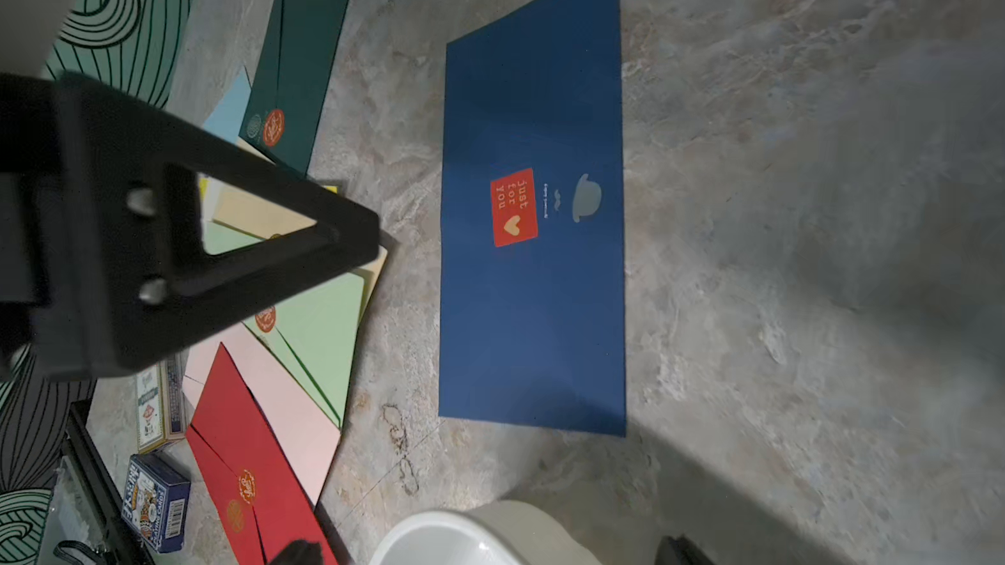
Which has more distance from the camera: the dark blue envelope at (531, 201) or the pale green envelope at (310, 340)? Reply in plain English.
Measured from the camera, the farther of the pale green envelope at (310, 340) and the dark blue envelope at (531, 201) is the pale green envelope.
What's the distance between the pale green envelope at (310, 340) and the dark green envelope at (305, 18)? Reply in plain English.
A straight line from the pale green envelope at (310, 340) to the dark green envelope at (305, 18) would be 9.6 inches long.
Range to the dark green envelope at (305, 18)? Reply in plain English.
Looking through the camera, the dark green envelope at (305, 18) is about 13.6 inches away.
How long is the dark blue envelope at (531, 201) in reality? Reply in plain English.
Measured end to end, the dark blue envelope at (531, 201) is approximately 8.1 inches.
